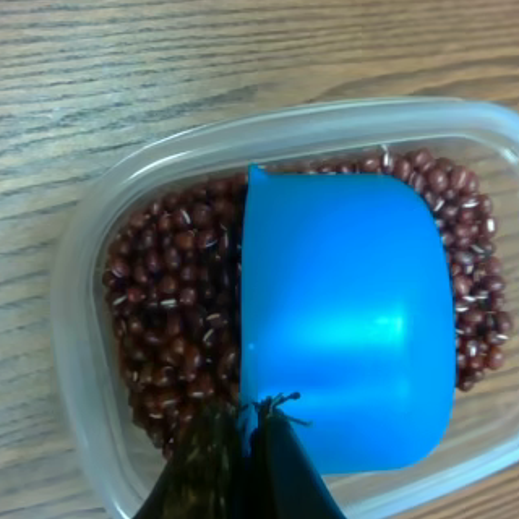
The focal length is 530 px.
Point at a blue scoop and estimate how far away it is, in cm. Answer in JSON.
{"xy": [349, 333], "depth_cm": 10.9}
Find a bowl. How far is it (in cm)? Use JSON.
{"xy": [501, 154], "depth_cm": 16.4}
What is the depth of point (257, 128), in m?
0.136
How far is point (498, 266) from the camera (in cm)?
18.4
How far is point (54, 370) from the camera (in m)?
0.192
